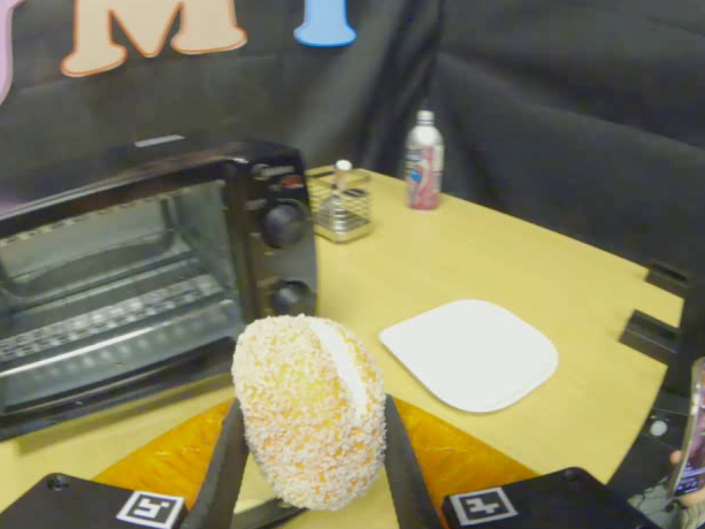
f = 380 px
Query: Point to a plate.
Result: (x=468, y=353)
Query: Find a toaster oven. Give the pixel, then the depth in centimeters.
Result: (x=98, y=283), 36.2 cm
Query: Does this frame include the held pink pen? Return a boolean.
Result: False
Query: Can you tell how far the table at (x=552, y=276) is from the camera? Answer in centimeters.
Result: Roughly 45.5 cm.
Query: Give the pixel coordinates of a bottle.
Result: (x=423, y=160)
